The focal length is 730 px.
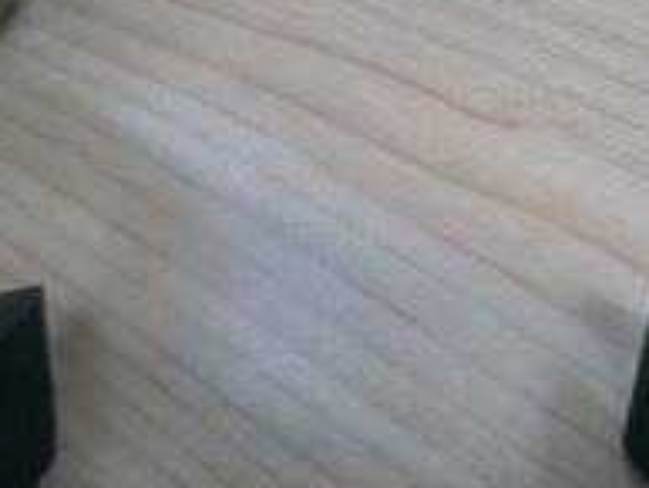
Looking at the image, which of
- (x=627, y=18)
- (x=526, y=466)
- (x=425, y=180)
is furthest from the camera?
(x=627, y=18)

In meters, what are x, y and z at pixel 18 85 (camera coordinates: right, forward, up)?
(-0.055, 0.130, 0.028)

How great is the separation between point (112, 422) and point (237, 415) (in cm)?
1.7

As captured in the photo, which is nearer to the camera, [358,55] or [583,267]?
[583,267]

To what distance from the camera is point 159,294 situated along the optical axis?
0.11m

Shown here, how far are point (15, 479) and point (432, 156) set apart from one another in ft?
0.27

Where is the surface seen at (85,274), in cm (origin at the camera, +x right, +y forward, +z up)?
(-3.7, 11.1, -0.5)

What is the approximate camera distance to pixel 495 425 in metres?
0.10

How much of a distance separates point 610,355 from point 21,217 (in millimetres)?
93

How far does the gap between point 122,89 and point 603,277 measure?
87 millimetres

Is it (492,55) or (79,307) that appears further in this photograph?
(492,55)

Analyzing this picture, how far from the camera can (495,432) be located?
4.01 inches

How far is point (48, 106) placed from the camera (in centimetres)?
12.8

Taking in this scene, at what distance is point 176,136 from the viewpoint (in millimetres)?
126

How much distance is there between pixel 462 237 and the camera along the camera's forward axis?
119mm

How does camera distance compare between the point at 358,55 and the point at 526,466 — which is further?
the point at 358,55

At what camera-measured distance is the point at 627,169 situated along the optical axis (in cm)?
12.8

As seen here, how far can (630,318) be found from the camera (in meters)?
0.11

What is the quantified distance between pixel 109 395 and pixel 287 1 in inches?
3.33

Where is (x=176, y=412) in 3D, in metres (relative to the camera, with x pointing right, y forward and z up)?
(-0.021, 0.100, -0.024)

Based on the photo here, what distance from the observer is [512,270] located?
116 mm

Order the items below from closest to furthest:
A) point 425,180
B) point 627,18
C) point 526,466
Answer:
point 526,466 → point 425,180 → point 627,18
